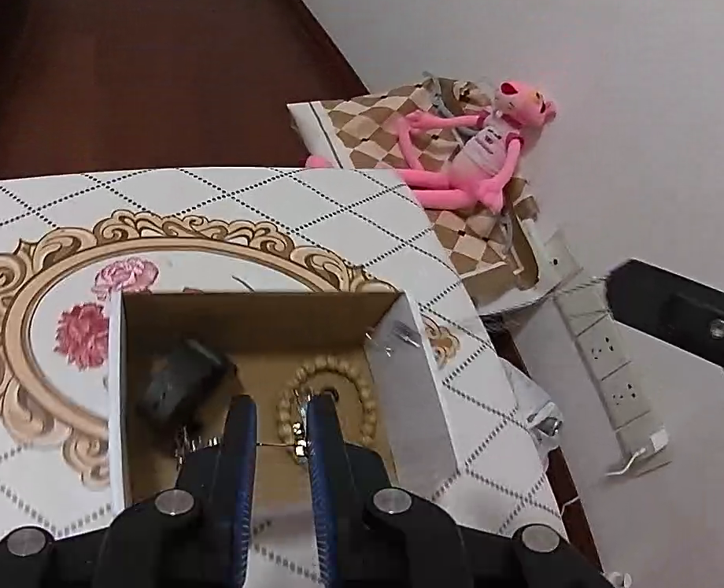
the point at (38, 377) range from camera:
0.248 m
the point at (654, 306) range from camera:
0.120 m
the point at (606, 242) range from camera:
0.724 m
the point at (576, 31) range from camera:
0.681 m
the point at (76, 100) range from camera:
0.980 m
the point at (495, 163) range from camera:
0.785 m
